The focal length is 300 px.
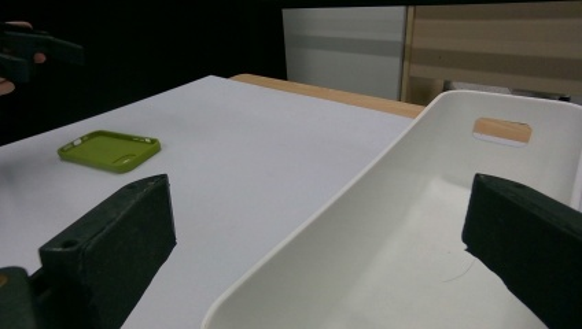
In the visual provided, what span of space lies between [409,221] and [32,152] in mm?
557

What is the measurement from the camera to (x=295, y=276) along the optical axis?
0.488ft

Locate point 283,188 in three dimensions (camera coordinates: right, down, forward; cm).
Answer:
(-0.8, 2.6, 32.4)

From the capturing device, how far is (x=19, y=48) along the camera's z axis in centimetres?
36.0

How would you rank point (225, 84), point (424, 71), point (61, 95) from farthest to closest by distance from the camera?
point (424, 71)
point (61, 95)
point (225, 84)

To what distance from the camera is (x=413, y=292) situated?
205 mm

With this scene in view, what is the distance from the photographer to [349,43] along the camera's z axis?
158.6cm

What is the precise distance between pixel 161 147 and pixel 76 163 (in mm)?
119

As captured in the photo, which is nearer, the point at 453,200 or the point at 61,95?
the point at 453,200

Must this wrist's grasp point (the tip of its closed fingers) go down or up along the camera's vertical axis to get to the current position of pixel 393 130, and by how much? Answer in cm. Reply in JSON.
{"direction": "up", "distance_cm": 5.2}

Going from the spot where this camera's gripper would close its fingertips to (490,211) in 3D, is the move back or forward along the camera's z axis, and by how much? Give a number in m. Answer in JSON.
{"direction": "back", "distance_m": 0.038}

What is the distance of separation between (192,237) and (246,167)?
0.386ft

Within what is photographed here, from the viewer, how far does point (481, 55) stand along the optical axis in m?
1.240

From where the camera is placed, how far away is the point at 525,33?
1114 mm

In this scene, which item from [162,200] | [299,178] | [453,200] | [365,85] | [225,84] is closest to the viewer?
[162,200]

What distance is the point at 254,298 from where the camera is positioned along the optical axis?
128mm

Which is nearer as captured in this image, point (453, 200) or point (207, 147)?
point (453, 200)

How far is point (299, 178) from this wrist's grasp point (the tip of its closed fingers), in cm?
22.3

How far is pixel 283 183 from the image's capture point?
0.332 metres

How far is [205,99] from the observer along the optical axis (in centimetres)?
60.3

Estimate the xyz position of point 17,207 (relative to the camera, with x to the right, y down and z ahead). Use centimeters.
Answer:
(-31.8, 5.1, 34.5)

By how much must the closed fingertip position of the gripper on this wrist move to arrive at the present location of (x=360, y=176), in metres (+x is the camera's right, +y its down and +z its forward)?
(0.031, 0.000, 0.059)

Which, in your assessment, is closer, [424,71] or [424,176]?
[424,176]

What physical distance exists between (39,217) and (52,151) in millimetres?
190

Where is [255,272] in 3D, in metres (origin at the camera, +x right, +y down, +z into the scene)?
(-0.014, 0.045, 0.123)

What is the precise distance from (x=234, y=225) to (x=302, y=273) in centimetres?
14.3

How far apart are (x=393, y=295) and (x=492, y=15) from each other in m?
1.370
